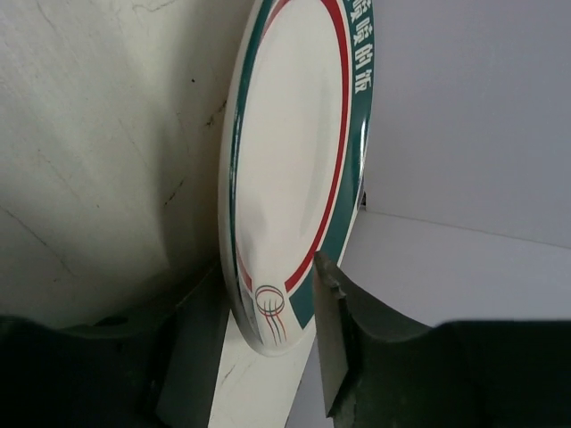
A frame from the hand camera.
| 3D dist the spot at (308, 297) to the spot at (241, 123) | 14 centimeters |
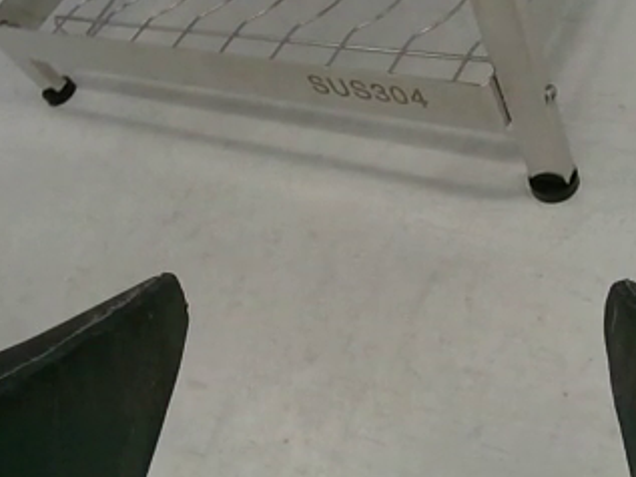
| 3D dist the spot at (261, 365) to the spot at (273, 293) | 4 centimeters |
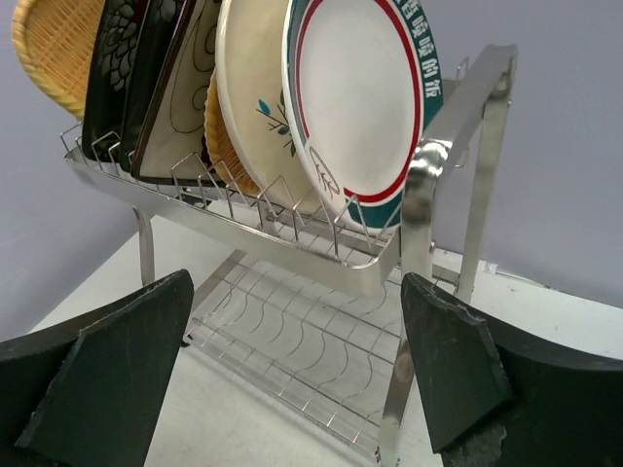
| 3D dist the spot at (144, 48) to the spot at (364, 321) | 48 centimeters |
